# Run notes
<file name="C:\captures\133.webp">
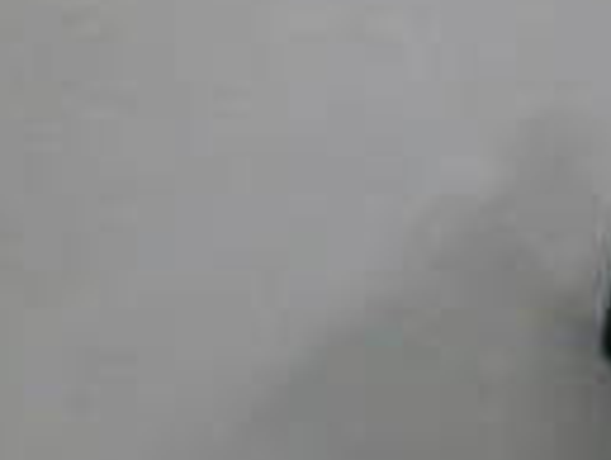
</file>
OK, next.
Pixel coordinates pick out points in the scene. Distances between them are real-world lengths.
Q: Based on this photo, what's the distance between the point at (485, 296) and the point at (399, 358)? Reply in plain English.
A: The segment joining the point at (485, 296) and the point at (399, 358) has a length of 0.4 inches.
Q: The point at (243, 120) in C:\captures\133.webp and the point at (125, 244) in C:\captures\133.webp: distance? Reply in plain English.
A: A straight line from the point at (243, 120) in C:\captures\133.webp to the point at (125, 244) in C:\captures\133.webp would be 0.8 inches long.
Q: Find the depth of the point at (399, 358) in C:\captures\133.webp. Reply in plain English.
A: The point at (399, 358) in C:\captures\133.webp appears at a camera distance of 4.1 inches.
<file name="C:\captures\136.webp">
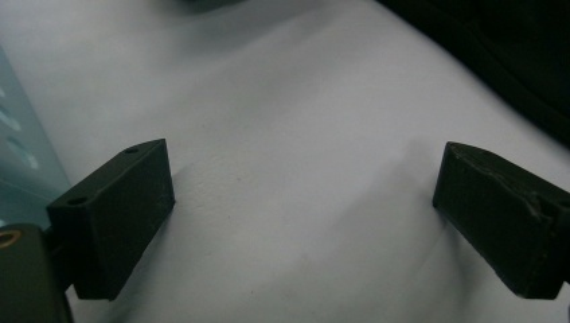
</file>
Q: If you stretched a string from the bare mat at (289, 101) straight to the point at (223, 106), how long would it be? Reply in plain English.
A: The Euclidean distance from the bare mat at (289, 101) to the point at (223, 106) measures 1.0 inches.
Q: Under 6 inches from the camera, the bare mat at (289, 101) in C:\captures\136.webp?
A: yes
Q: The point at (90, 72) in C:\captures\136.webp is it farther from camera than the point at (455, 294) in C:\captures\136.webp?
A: yes
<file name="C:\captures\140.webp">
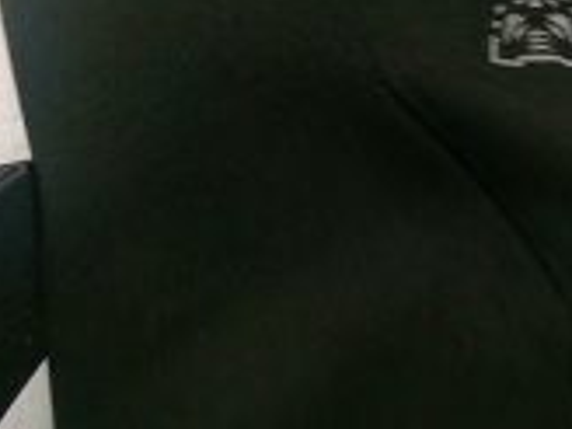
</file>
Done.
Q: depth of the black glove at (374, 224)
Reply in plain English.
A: In camera coordinates, the black glove at (374, 224) has a depth of 3.7 inches.
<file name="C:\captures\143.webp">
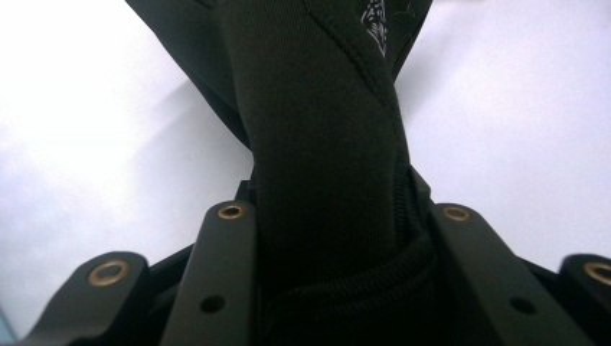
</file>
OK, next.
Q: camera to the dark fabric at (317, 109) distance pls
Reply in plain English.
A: The z-distance from the camera to the dark fabric at (317, 109) is 2.9 inches.
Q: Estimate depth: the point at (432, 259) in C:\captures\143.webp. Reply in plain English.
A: The distance between the lens and the point at (432, 259) in C:\captures\143.webp is 2.9 inches.
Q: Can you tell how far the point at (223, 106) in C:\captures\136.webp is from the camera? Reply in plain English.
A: The scene depth at the point at (223, 106) in C:\captures\136.webp is 4.5 inches.
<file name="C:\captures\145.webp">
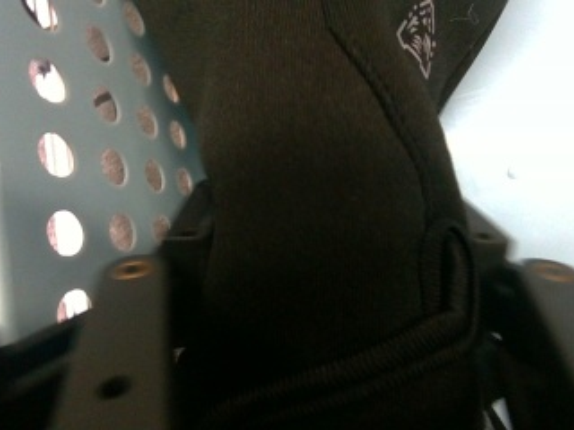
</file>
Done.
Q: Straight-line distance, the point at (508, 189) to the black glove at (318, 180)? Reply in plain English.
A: From the point at (508, 189) to the black glove at (318, 180) it is 3.1 inches.
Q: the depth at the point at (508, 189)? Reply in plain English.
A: The range from the camera to the point at (508, 189) is 4.6 inches.
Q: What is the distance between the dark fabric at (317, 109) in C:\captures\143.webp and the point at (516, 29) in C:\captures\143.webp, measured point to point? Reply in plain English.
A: The dark fabric at (317, 109) in C:\captures\143.webp and the point at (516, 29) in C:\captures\143.webp are 6.2 inches apart.
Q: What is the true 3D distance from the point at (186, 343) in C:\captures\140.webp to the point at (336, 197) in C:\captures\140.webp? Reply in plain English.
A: The 3D distance between the point at (186, 343) in C:\captures\140.webp and the point at (336, 197) in C:\captures\140.webp comes to 1.0 inches.
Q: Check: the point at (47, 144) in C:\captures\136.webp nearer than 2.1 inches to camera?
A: no
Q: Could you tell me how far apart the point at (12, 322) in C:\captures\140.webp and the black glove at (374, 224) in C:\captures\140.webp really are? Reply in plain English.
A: As the crow flies, the point at (12, 322) in C:\captures\140.webp to the black glove at (374, 224) in C:\captures\140.webp is 1.7 inches.
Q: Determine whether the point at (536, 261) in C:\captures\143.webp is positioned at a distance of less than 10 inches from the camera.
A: yes
